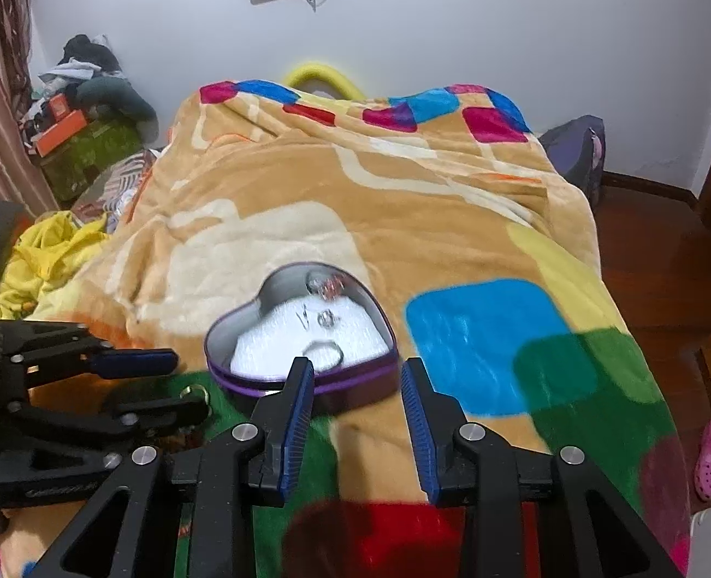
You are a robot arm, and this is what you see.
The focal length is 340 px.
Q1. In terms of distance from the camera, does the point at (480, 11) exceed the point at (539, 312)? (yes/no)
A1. yes

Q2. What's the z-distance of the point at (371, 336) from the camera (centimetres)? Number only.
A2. 17.7

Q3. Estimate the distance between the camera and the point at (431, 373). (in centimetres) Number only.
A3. 17.9

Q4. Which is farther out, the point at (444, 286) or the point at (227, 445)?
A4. point at (444, 286)

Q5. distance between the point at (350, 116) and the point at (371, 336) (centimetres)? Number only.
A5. 62.0

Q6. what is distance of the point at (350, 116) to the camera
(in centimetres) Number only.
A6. 65.5

